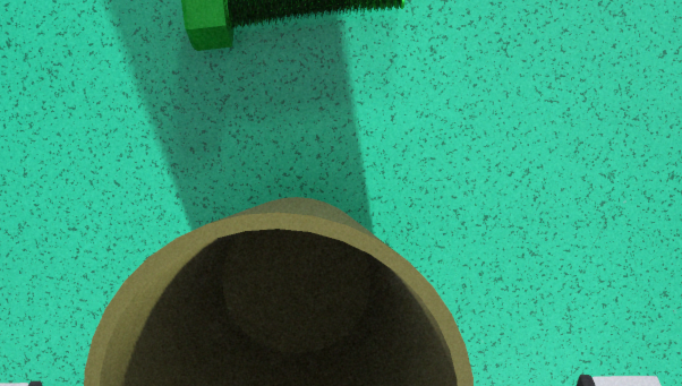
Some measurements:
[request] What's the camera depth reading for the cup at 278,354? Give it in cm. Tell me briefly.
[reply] From the viewpoint of this photo, the cup at 278,354 is 23.4 cm away.
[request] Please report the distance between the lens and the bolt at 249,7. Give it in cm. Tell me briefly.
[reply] The depth of the bolt at 249,7 is 21.3 cm.
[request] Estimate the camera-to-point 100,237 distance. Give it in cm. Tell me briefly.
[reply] The camera sees point 100,237 at a depth of 23.4 cm.
